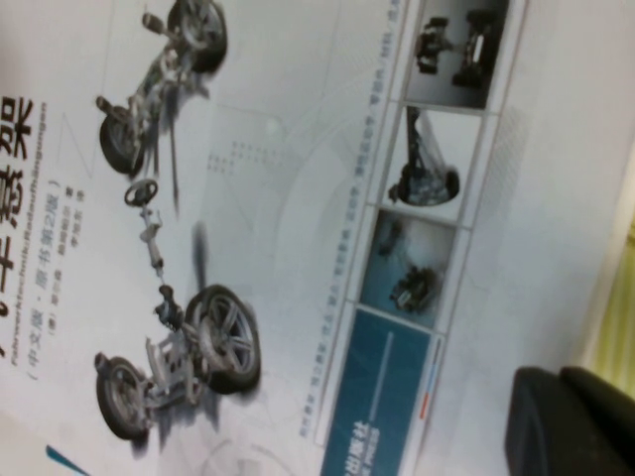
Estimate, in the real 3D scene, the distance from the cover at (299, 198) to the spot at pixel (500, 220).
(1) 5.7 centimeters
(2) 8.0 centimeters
(1) 5.7 centimeters
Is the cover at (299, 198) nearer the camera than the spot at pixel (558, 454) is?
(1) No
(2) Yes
(1) No
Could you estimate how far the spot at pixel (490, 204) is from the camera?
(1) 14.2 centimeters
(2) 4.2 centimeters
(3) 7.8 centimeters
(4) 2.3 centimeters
(1) 14.2 centimeters
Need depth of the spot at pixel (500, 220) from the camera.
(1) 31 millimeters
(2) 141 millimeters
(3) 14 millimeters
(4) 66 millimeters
(2) 141 millimeters
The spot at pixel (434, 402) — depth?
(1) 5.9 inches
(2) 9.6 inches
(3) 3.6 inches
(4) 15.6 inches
(1) 5.9 inches
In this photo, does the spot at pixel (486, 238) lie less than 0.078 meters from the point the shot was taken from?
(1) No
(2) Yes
(1) No
